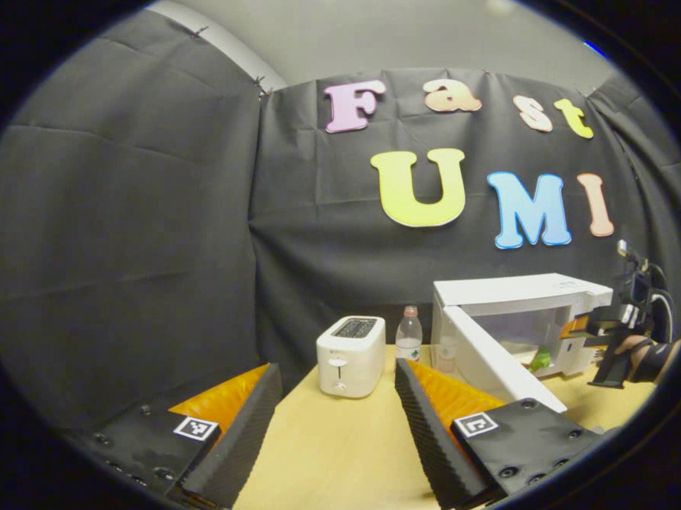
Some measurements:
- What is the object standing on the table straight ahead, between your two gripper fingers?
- A white toaster
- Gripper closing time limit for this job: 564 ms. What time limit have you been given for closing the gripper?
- 564 ms
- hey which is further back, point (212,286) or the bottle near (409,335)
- Point (212,286).
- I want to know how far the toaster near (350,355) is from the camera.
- About 0.496 m.
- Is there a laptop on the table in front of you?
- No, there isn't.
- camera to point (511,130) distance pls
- About 0.760 m.
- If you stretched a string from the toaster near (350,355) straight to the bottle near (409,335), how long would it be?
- About 0.181 m.
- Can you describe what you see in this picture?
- Two gripper fingers reach over a wooden table with several objects on it, in front of a black curtain with colourful letters, while a second gripper is held at the right.
